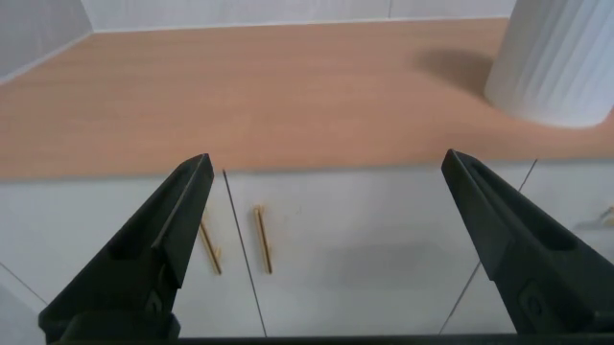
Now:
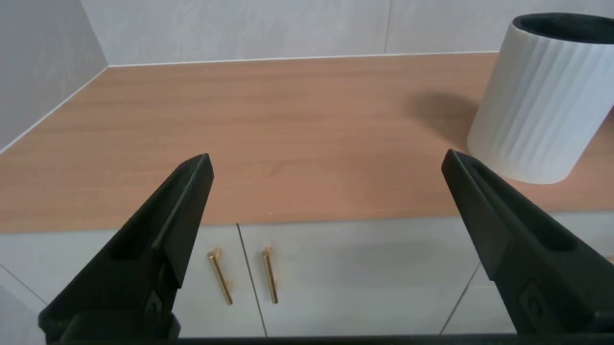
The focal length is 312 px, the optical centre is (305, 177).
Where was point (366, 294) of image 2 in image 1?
[370, 266]
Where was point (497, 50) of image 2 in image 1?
[507, 15]
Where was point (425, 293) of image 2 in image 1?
[436, 265]
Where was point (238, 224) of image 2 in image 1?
[225, 173]
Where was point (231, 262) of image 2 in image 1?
[219, 223]
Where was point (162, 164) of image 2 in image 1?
[142, 114]
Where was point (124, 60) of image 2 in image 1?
[110, 26]
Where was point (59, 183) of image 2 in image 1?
[24, 133]
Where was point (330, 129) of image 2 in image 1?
[330, 81]
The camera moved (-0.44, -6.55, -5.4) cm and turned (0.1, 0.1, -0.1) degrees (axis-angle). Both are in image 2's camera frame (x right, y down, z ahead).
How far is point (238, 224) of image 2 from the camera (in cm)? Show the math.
Match in image 1: (225, 173)
Lens distortion: small
With the camera's turn undone = (225, 173) rotated by (-0.1, -0.1, 0.1) degrees = (224, 173)
Disparity in y = 173 − 224 = -51 px
Pixels from centre = 173 − 177 = -4 px
Depth = (focal length × move down − pixels from centre × move ahead) ÷ disparity = (312 × (-6.55) − (-4) × (-5.4)) ÷ (-51) = (-2043.6 − 21.6) ÷ (-51) = -2065.2 ÷ (-51) = 40.5 cm
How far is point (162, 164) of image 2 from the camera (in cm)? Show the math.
Match in image 1: (142, 114)
Lens distortion: small
With the camera's turn undone = (142, 114) rotated by (-0.1, -0.1, 0.1) degrees = (141, 114)
Disparity in y = 114 − 164 = -50 px
Pixels from centre = 114 − 177 = -63 px
Depth = (focal length × move down − pixels from centre × move ahead) ÷ disparity = (312 × (-6.55) − (-63) × (-5.4)) ÷ (-50) = (-2043.6 − 340.2) ÷ (-50) = -2383.8 ÷ (-50) = 47.7 cm
